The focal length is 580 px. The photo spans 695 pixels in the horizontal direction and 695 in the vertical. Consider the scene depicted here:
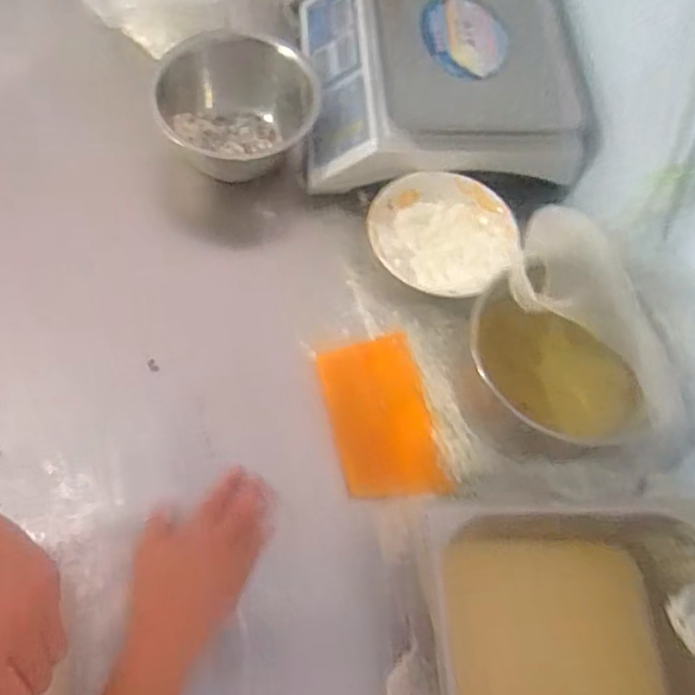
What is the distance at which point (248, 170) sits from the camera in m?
0.73

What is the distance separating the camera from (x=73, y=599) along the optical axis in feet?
1.74

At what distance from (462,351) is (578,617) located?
1.064ft

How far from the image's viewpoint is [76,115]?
869 mm

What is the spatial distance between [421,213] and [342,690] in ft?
1.82

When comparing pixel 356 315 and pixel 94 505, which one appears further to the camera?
pixel 356 315

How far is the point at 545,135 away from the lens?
0.72m

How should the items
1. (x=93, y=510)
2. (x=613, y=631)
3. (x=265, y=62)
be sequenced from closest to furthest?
(x=93, y=510), (x=613, y=631), (x=265, y=62)

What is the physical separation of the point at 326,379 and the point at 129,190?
0.43 metres

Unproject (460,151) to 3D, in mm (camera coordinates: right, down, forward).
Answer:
(125, -225, 732)

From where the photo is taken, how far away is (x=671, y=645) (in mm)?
611

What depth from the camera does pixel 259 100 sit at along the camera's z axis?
800 millimetres

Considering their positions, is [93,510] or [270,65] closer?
[93,510]

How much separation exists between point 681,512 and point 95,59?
983 millimetres

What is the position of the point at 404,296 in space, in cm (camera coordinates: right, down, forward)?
(6.4, -6.0, 73.0)

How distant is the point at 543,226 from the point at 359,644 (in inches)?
18.21

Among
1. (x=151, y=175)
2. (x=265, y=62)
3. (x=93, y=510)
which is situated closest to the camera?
(x=93, y=510)

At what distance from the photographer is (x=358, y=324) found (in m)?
0.71

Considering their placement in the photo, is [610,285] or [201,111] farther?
[201,111]

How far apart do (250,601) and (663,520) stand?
0.41 meters

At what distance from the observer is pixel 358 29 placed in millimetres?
806

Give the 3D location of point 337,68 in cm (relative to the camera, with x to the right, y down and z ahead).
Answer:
(-1.9, -36.4, 80.7)

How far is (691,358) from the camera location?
0.57 m
